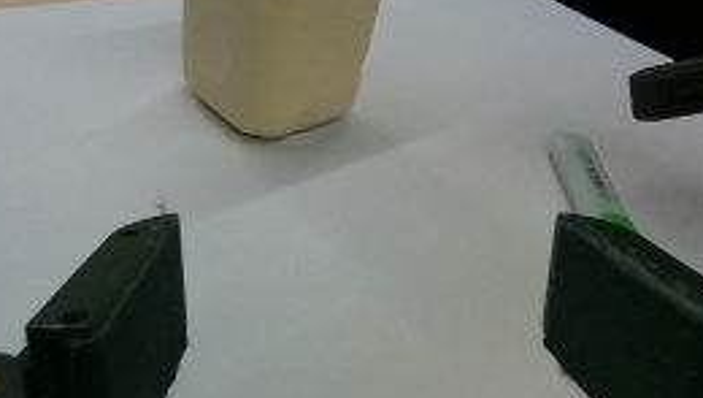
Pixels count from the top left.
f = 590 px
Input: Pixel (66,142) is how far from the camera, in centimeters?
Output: Maybe 28.7 centimeters.
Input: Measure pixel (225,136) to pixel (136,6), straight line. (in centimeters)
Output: Approximately 17.3 centimeters.
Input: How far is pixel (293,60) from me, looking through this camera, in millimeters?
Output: Close to 286 millimeters.
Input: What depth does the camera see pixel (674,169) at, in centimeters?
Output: 39.0 centimeters from the camera.
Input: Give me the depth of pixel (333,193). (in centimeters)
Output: Close to 29.9 centimeters.
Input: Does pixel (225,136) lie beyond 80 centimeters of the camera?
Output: no
